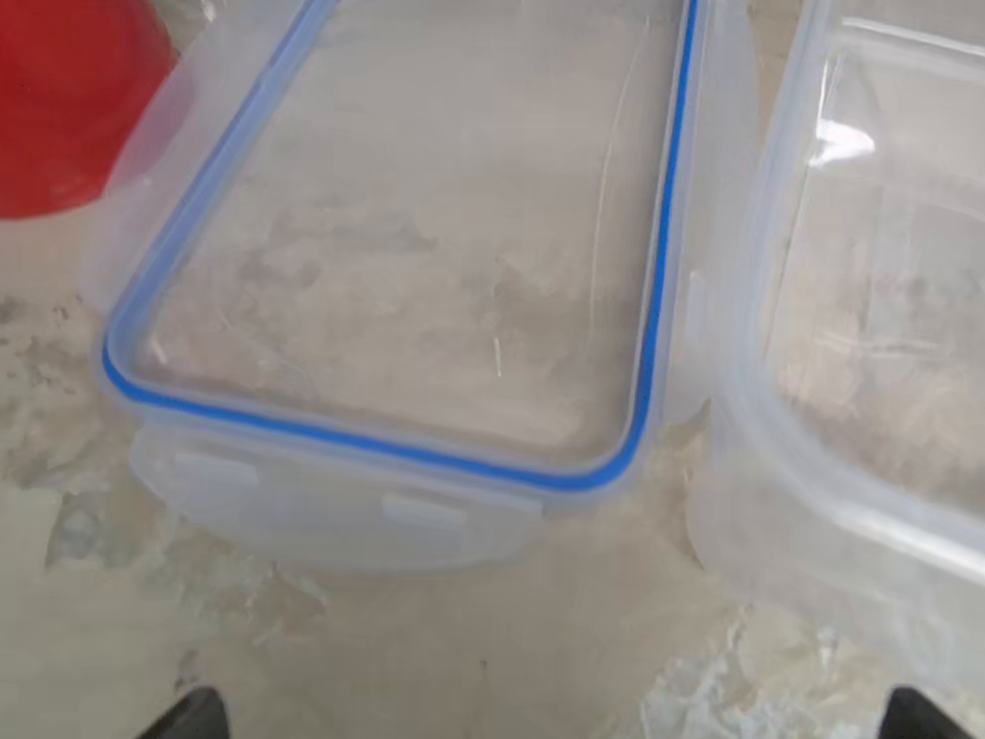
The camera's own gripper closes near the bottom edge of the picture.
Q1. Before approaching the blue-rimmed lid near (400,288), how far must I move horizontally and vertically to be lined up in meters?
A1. left 0.047, then up 0.010

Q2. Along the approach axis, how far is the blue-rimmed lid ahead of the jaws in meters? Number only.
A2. 0.123

